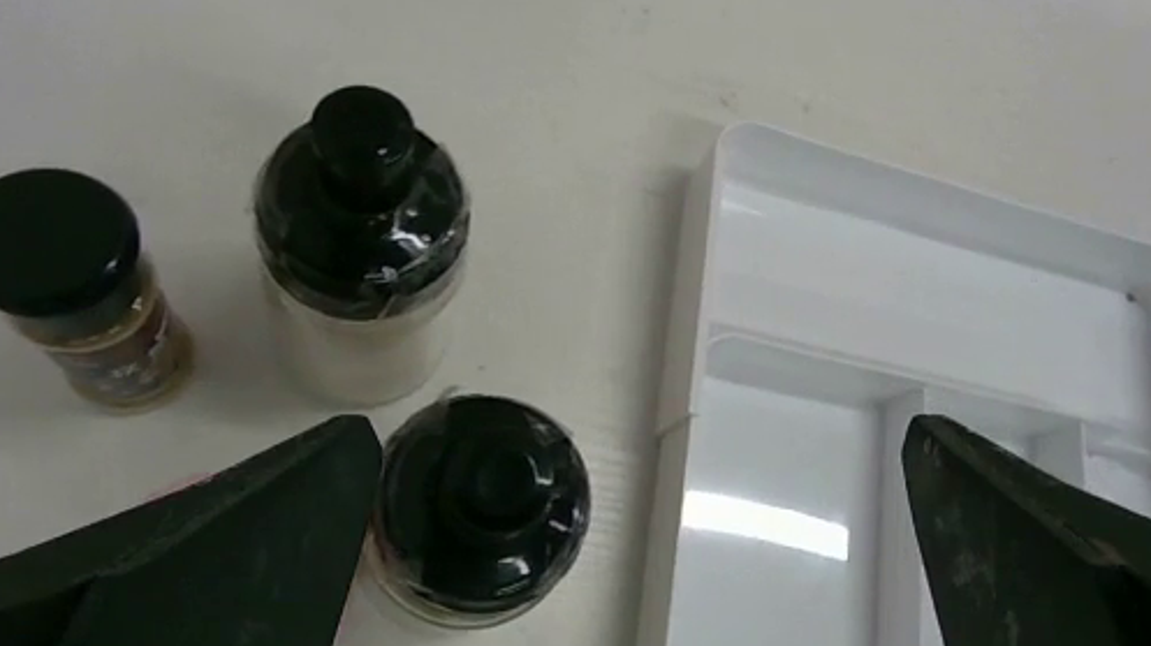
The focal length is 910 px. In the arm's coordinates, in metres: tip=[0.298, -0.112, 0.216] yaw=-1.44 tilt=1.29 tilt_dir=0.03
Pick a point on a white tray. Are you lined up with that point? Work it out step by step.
White tray: pixel (855, 295)
Going straight down, the gripper lands at: (529, 530)
Offset right in the image: about 0.167 m
Offset up in the image: about 0.138 m
Image right, in the arm's axes = (cos(yaw), sin(yaw)) = (cos(-1.44), sin(-1.44)) = (0.130, -0.991)
Image up, in the arm's axes = (-sin(yaw), cos(yaw)) = (0.991, 0.130)
Move = offset right * image right + offset up * image up = 0.167 * (0.130, -0.991) + 0.138 * (0.991, 0.130) = (0.158, -0.148) m
New position = tip + move = (0.298, -0.112) + (0.158, -0.148) = (0.456, -0.260) m
Length of the move = sqrt(0.158^2 + (-0.148)^2) = 0.216 m
Lined up (within 0.02 m)? 0.216 >= 0.02, so no
